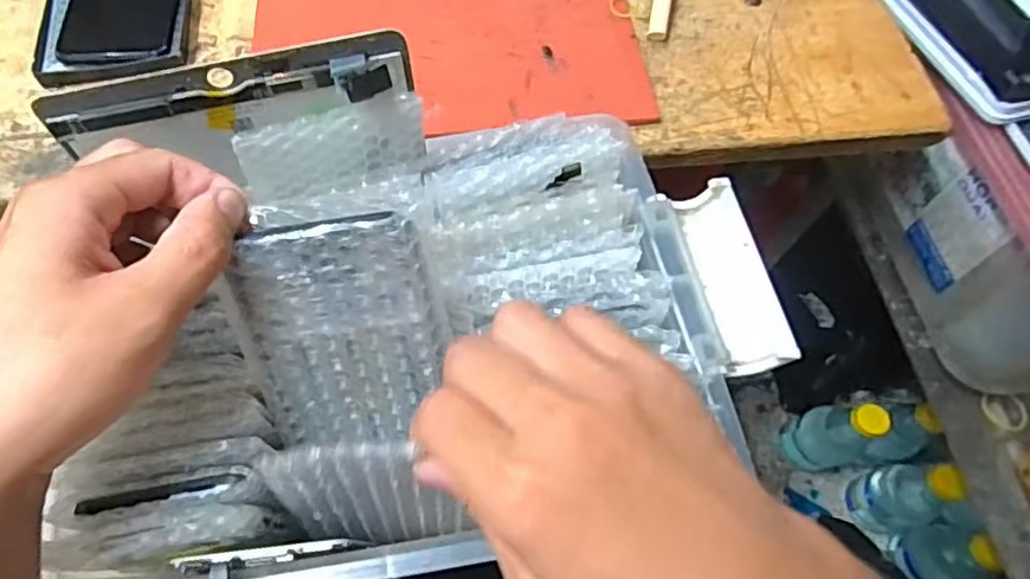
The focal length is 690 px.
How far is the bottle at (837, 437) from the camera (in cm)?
78.8
